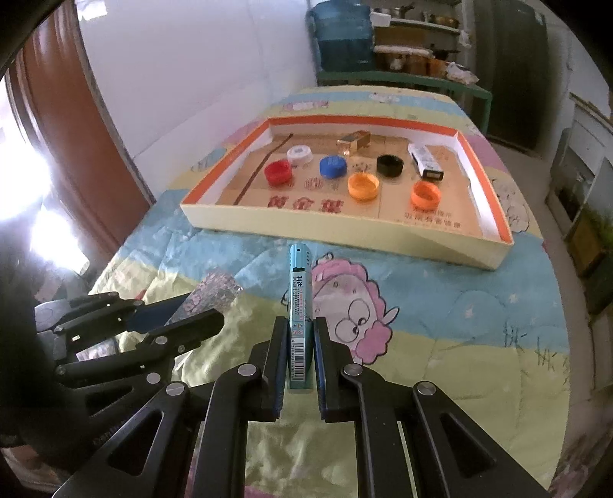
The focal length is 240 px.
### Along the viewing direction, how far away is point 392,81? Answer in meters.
0.742

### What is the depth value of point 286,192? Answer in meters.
0.239

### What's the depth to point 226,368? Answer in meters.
0.140

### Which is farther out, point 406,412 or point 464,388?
point 464,388

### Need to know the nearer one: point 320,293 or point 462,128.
point 320,293

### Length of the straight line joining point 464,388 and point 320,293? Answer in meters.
0.119

